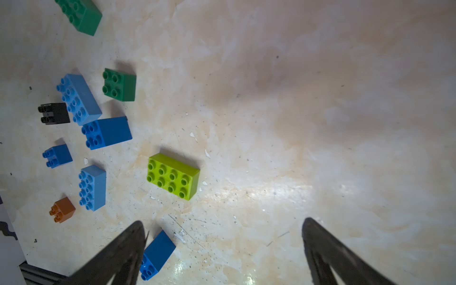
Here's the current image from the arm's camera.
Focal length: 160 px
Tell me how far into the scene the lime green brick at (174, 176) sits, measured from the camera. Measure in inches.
Looks like 7.4 inches.
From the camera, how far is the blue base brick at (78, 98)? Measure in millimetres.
The blue base brick at (78, 98) sits about 227 millimetres away.
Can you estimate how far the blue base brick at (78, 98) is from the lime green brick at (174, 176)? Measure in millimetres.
Looks like 182 millimetres.
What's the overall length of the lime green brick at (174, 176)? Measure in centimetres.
6.6 centimetres.
